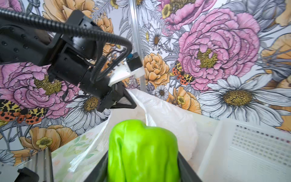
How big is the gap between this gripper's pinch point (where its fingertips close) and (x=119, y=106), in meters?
0.197

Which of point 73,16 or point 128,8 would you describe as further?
point 128,8

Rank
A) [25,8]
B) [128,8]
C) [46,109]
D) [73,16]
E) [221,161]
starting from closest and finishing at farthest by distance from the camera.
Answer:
1. [73,16]
2. [221,161]
3. [25,8]
4. [46,109]
5. [128,8]

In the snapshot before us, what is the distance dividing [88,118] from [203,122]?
27.48 inches

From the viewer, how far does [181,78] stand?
658 mm

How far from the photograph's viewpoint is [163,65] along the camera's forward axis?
0.726 metres

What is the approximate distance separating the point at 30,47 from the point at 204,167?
429 mm

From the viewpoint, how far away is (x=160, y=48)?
2.289ft

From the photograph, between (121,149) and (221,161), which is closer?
(121,149)

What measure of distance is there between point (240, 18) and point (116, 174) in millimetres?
611

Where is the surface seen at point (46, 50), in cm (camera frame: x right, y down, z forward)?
(-16.1, -7.3, 17.1)

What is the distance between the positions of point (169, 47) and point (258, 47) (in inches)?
15.31

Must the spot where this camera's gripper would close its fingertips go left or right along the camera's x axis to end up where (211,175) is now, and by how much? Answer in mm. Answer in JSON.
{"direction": "right", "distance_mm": 232}

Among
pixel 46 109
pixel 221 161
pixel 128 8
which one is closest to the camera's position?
pixel 221 161

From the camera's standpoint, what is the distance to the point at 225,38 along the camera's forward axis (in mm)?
445

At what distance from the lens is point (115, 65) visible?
22.6cm

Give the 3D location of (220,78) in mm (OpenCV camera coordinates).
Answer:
(386, -84, 506)

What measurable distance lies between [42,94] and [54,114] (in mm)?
112

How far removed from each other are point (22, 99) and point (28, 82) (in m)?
0.080

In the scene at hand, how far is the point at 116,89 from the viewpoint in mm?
233

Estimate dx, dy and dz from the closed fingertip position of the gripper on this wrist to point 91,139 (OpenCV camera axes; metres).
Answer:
(-0.276, 0.170, 0.465)

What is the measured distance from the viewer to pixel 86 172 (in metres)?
0.405

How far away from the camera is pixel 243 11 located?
1.266 feet

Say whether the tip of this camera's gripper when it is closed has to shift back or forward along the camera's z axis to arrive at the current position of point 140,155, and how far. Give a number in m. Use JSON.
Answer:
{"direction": "back", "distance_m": 0.028}

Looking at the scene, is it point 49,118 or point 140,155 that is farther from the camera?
point 49,118

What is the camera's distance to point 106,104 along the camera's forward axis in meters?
0.241

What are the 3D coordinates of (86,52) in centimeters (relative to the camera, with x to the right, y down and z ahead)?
(-11.4, -8.2, 20.4)
